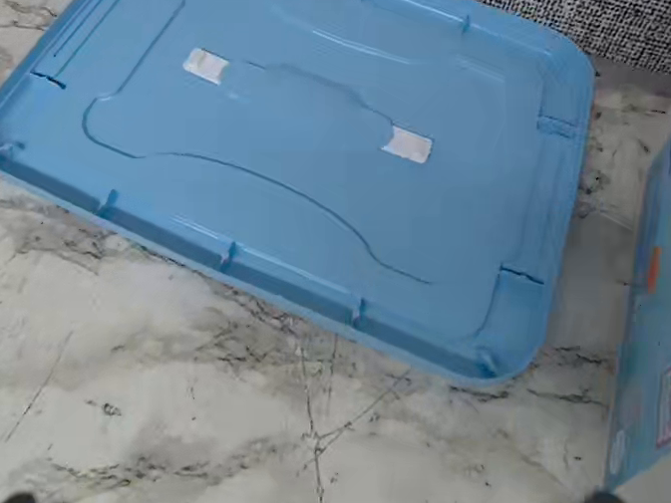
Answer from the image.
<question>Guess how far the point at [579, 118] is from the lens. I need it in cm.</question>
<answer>41.7cm</answer>
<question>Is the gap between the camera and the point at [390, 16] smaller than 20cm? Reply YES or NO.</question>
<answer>NO</answer>
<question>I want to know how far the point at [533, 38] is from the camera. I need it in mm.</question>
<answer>447mm</answer>
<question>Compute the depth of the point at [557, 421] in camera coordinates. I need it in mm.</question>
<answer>351mm</answer>
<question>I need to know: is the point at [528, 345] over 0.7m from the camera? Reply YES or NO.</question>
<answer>NO</answer>
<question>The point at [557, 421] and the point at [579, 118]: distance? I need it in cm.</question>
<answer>17.6cm</answer>
